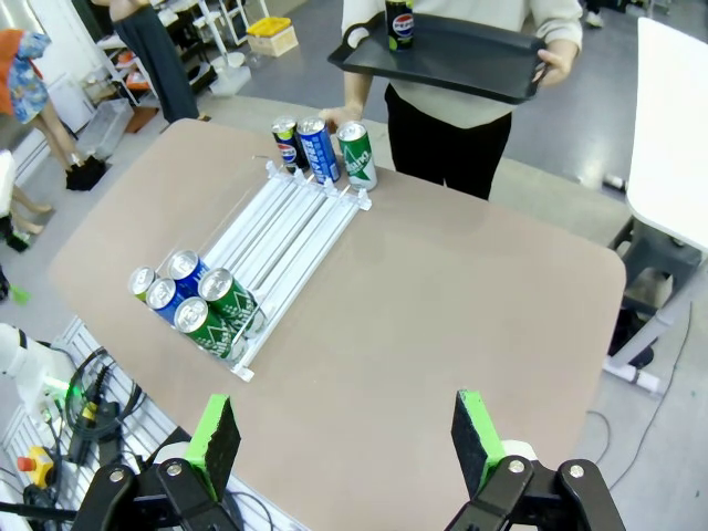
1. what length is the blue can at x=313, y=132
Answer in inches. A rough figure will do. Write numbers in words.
five inches
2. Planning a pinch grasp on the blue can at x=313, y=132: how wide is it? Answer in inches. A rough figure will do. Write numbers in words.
two inches
